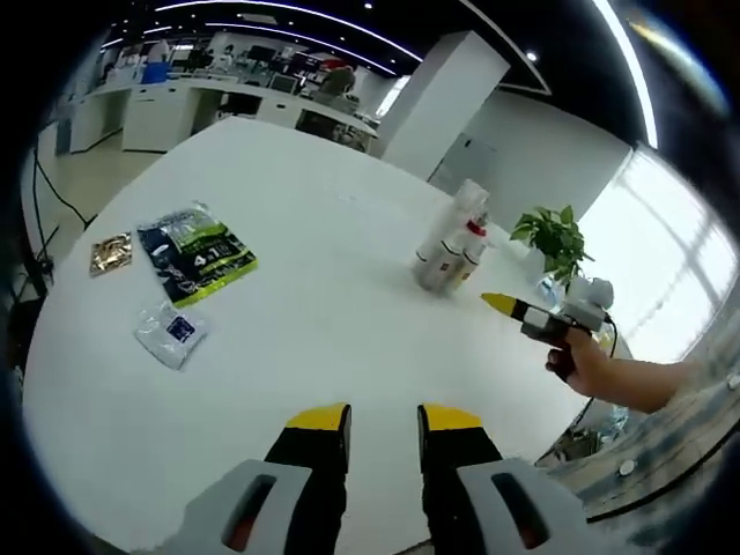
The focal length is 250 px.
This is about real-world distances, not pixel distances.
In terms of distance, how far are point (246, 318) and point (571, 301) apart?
1.264 ft

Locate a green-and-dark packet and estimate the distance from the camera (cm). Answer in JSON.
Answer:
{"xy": [197, 249], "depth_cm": 21.9}

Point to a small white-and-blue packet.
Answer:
(171, 333)

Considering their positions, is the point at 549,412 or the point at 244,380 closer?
the point at 244,380

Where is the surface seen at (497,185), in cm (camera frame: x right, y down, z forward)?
(145.1, -132.9, 256.7)

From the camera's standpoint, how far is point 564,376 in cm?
26.4

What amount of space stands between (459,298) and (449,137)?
2756 millimetres

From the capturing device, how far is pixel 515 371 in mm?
376

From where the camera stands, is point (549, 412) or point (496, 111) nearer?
point (549, 412)

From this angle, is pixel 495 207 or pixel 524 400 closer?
pixel 524 400

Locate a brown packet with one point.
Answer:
[110, 252]

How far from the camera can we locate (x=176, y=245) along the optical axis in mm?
204

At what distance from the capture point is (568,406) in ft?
1.294

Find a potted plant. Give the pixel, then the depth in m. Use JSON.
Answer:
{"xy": [555, 237], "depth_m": 0.801}

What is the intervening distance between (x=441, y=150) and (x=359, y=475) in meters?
3.087

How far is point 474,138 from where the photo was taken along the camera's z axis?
9.176 ft

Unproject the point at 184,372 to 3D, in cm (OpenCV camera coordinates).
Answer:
(-15.8, 6.4, 14.2)

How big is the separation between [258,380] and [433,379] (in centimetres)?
19.4

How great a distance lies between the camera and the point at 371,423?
20.0 cm

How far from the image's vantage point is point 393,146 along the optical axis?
236.8 centimetres

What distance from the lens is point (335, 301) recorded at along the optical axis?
285 mm
